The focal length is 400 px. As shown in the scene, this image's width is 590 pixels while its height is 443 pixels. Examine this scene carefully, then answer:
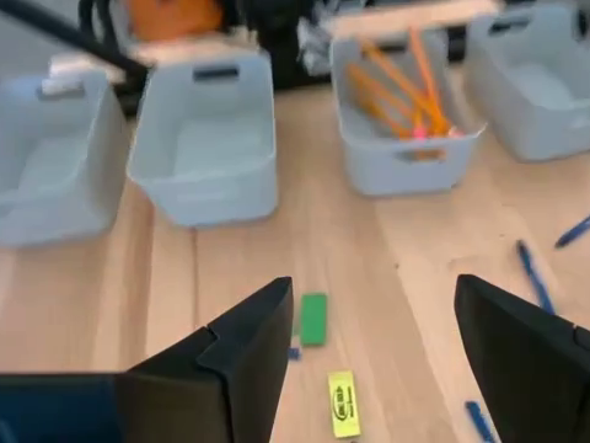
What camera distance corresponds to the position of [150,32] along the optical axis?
2.02 metres

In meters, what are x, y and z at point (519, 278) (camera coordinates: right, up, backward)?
(0.207, -0.053, -0.347)

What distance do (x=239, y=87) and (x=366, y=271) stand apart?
287mm

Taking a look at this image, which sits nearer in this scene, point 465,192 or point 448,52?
point 465,192

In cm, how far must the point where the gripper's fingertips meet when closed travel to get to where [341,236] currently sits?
29.4

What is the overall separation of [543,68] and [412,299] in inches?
16.20

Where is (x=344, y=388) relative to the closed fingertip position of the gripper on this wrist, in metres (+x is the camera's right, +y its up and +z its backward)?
(0.018, -0.112, -0.202)

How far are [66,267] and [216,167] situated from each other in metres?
0.18

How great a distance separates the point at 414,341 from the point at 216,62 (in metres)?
0.38

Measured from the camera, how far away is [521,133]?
0.41 metres

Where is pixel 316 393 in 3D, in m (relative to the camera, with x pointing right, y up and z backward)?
(0.018, -0.136, -0.314)

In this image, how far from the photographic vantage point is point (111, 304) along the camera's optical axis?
15.31 inches

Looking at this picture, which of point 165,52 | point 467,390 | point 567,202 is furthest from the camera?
point 165,52

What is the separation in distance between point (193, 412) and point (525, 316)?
0.06 meters

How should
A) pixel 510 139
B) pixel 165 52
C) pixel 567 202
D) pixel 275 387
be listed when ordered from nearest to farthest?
1. pixel 275 387
2. pixel 567 202
3. pixel 510 139
4. pixel 165 52

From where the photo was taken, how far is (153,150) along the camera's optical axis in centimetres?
43.4

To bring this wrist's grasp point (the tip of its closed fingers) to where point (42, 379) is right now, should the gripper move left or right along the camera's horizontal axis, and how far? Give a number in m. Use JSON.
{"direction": "left", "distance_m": 0.044}

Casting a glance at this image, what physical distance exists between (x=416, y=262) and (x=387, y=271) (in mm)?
29

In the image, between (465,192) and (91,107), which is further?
(91,107)

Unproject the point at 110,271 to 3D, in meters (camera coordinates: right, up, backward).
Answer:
(-0.182, -0.050, -0.413)

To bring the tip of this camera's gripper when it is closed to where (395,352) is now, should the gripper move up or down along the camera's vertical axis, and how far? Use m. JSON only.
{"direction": "down", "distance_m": 0.090}

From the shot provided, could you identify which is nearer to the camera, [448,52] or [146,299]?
[146,299]

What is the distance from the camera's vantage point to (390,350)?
0.33 metres

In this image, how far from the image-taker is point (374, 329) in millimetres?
338

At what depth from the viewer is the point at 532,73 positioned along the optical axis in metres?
0.52

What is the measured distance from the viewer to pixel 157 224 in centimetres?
44.2

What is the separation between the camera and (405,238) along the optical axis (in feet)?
1.28
